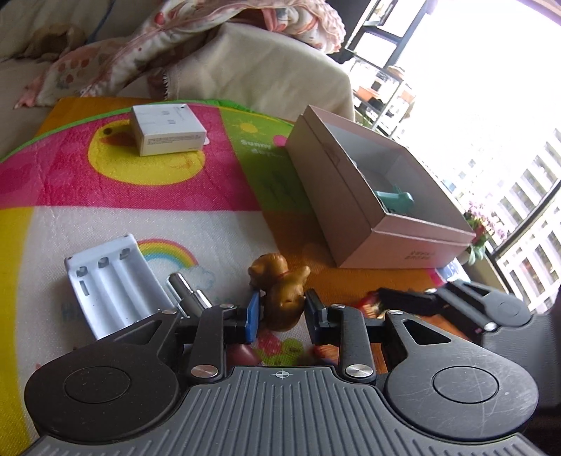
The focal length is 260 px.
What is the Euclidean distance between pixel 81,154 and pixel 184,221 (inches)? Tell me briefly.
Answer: Looks like 4.9 inches.
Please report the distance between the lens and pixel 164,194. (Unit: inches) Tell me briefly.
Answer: I'd estimate 7.8 inches.
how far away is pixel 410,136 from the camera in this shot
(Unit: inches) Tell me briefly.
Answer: I'd say 86.3 inches.
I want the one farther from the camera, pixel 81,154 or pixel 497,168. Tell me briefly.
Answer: Looks like pixel 497,168.
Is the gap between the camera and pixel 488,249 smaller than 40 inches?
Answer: Nope
